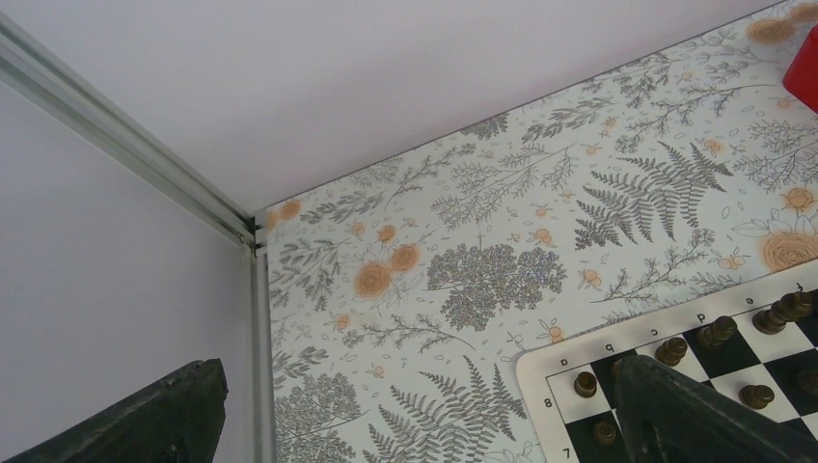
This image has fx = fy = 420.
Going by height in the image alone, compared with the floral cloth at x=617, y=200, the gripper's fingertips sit lower.
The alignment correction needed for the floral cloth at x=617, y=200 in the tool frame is 0.19 metres to the right and 0.07 metres down.
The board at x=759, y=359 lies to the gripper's right.
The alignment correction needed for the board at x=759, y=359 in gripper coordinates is 0.25 metres to the right and 0.14 metres down.
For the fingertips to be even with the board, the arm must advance 0.17 metres.
